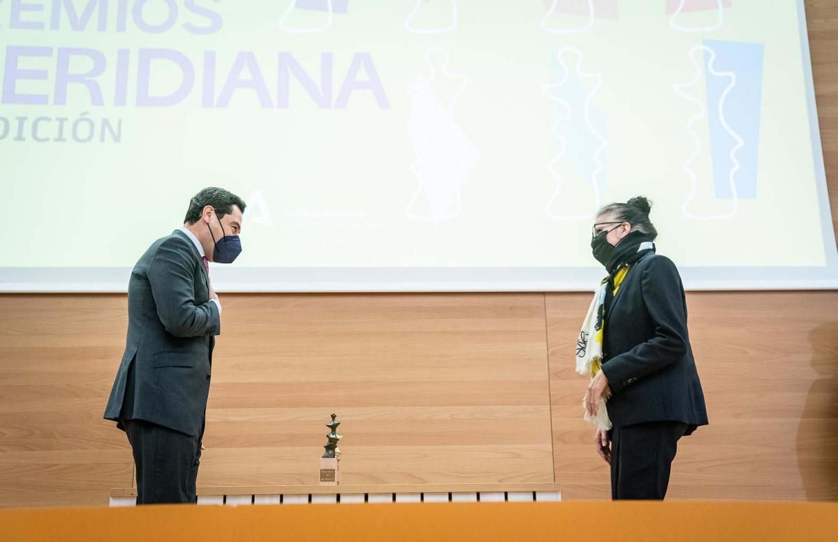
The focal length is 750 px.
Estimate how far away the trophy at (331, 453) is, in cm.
252.1
